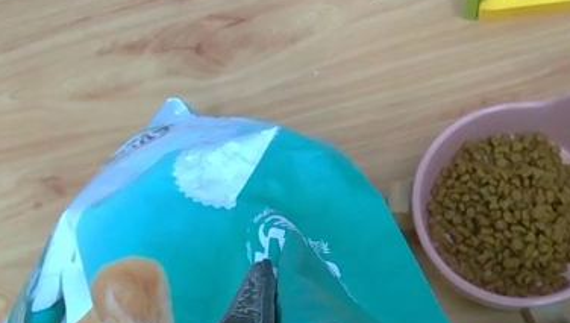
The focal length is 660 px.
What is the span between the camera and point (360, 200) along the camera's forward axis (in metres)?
0.202

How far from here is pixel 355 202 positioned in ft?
0.662

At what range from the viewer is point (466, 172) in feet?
1.387

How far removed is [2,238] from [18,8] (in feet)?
0.699

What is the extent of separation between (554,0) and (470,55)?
67 mm

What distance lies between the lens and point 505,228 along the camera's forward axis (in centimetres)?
39.8

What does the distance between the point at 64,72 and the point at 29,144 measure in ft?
0.225

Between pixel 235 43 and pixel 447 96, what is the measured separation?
0.566ft

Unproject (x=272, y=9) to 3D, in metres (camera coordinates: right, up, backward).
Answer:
(-0.011, 0.121, -0.536)

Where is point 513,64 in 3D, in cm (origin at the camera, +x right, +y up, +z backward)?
(16.4, 6.9, -47.7)

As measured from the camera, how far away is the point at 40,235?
504mm

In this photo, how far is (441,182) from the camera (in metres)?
0.426

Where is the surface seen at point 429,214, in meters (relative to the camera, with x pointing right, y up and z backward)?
(0.093, -0.035, -0.422)

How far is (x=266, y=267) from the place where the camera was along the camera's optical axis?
14.1 centimetres

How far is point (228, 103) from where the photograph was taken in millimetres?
513

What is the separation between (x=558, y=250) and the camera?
39.0 centimetres

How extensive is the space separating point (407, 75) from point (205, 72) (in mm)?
158
